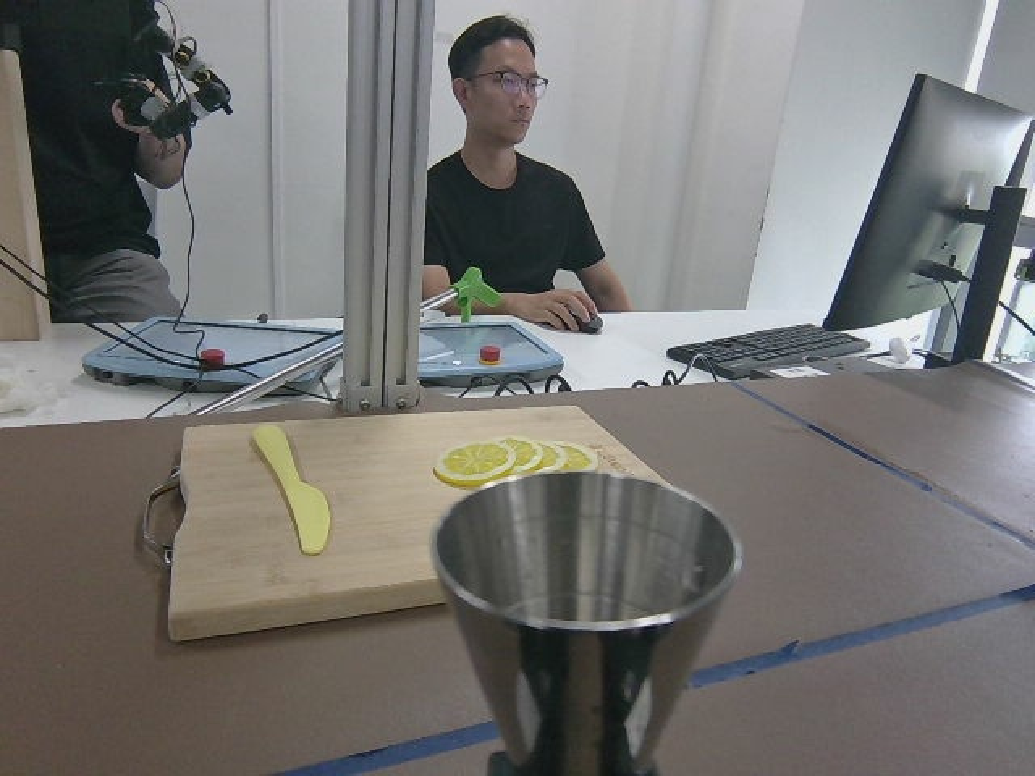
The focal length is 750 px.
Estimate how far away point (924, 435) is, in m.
0.741
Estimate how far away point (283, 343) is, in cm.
107.8
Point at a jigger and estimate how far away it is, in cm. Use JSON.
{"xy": [587, 582], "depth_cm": 15.0}
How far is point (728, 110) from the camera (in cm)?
242.9
